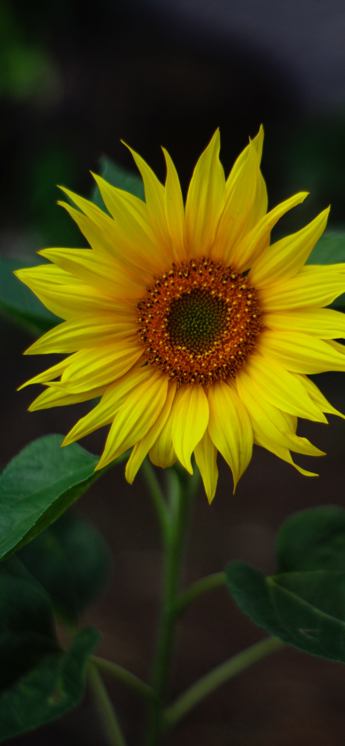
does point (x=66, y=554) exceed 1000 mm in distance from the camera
No.
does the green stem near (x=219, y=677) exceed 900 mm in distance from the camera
No.
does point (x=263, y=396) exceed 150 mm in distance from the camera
Yes.
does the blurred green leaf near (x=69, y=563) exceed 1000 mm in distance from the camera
No.
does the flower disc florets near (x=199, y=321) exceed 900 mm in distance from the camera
No.
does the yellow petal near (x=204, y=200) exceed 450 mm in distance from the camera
No.
